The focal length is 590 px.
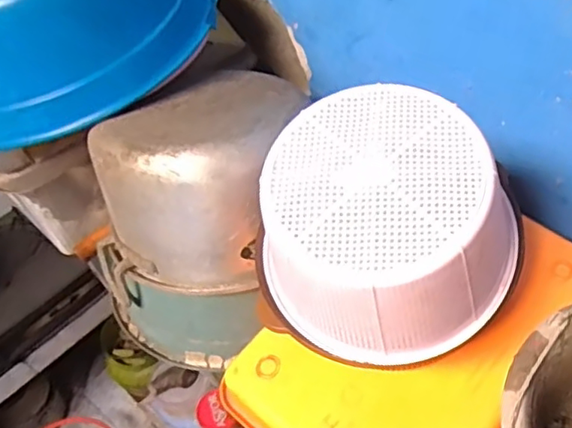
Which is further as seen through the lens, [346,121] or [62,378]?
[62,378]

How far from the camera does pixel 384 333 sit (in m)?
0.414

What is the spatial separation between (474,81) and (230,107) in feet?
0.832

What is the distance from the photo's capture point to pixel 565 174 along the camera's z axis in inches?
22.90

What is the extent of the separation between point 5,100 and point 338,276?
410 mm

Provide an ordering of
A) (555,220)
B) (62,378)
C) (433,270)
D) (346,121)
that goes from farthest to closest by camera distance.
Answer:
1. (62,378)
2. (555,220)
3. (346,121)
4. (433,270)

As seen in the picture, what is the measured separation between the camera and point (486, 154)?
394 mm

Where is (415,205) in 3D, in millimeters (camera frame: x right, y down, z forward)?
(87, -5, 386)

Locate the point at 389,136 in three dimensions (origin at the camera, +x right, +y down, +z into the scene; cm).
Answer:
(7.5, -5.4, 41.7)

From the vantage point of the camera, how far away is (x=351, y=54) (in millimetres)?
739

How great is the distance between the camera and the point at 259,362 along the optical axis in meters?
0.569

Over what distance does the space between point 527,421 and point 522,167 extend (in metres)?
0.291

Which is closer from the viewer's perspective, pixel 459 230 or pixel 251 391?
pixel 459 230

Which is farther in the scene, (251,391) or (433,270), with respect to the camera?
(251,391)

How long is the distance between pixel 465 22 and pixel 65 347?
6.106 feet

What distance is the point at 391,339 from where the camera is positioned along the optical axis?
0.419m

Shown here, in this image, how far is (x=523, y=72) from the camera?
0.559 meters

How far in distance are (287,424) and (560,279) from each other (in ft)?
0.958

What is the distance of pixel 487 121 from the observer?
623mm

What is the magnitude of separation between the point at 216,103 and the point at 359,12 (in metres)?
0.197

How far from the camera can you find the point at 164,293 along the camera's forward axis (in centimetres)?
66.8

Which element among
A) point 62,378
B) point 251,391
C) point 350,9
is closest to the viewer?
point 251,391

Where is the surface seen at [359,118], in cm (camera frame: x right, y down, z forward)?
(5.6, -6.8, 43.2)
